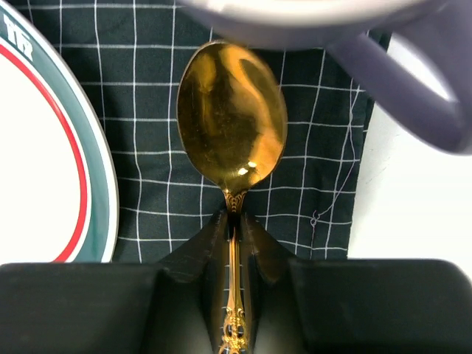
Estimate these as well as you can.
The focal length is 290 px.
<question>I'd like the distance from the camera to the cloth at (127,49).</question>
<answer>It's roughly 13.2 cm from the lens.</answer>
<question>how far is the plate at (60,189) off the gripper centerline, left or right?</question>
<answer>Probably 9.5 cm left.</answer>
<question>Before grasping the mug, does the gripper need to go left? (yes/no)</question>
<answer>No.</answer>
<question>would 8.3 cm of forward travel leave the gripper short of the mug
(yes/no)</question>
<answer>No.</answer>
<question>side-to-side offset of the cloth from fingertips</question>
<answer>Estimate: 4.9 cm left.</answer>
<question>With 2.7 cm more along my pointing direction, would I still be short of the spoon? (yes/no)</question>
<answer>No.</answer>
